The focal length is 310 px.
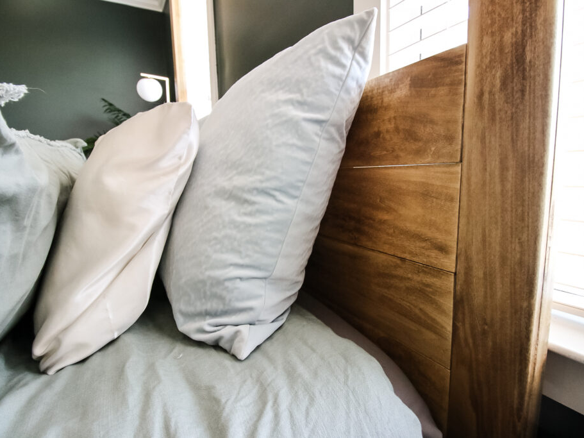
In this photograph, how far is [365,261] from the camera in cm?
55

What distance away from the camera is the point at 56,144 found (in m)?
0.89

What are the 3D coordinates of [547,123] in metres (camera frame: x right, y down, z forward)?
(0.27, -0.10, 0.31)

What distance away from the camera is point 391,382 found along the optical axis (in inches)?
17.1

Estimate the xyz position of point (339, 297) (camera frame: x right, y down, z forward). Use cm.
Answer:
(10, 16, 62)

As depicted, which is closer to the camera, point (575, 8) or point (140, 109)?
point (575, 8)

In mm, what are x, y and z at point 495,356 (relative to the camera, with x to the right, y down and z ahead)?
(258, 174, 372)

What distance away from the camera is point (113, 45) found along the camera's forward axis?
3.63m

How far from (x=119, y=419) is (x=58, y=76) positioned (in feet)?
14.1

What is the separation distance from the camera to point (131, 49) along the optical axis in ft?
12.1

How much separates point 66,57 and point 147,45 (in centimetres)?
84

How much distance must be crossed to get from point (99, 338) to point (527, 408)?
0.57m

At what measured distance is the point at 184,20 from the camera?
2.46 meters

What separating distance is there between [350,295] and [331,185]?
230 mm

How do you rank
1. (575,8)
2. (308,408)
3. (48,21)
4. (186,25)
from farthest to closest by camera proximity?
(48,21)
(186,25)
(575,8)
(308,408)

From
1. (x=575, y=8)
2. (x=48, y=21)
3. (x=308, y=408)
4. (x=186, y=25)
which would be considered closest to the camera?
(x=308, y=408)

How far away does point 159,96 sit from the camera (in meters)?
3.16

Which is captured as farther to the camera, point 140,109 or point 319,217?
point 140,109

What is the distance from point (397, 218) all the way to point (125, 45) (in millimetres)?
4335

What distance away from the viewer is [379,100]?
1.66ft

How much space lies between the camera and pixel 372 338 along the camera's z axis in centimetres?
55

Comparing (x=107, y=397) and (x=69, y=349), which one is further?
(x=69, y=349)

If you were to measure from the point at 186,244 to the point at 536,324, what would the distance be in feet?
1.54
